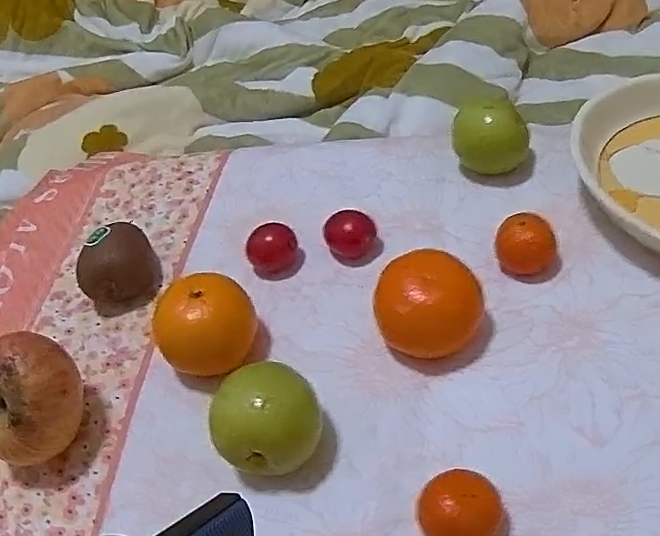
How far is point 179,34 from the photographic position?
3.563ft

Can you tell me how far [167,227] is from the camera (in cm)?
48.4

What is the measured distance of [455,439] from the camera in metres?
0.319

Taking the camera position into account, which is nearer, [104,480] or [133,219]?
[104,480]

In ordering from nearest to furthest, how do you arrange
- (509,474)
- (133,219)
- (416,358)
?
(509,474) → (416,358) → (133,219)

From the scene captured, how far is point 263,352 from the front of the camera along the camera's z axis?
385 mm

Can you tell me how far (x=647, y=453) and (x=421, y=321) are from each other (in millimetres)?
129

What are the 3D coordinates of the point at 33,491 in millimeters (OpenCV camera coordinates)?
(-177, 121, 351)

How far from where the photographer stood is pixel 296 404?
307 millimetres

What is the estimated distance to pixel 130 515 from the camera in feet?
1.076

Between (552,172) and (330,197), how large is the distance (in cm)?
15.2

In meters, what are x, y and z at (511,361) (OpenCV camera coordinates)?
(0.094, 0.049, 0.344)

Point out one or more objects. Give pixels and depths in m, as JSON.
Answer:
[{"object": "green apple", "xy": [266, 418], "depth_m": 0.302}, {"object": "small tangerine", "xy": [460, 510], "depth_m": 0.265}, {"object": "quilt", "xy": [291, 45], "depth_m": 0.991}]

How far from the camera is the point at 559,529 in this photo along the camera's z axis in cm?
27.5

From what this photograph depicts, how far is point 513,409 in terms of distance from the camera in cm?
32.3

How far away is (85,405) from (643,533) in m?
0.316

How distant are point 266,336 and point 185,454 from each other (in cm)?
8.5

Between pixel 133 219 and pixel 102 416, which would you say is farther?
pixel 133 219
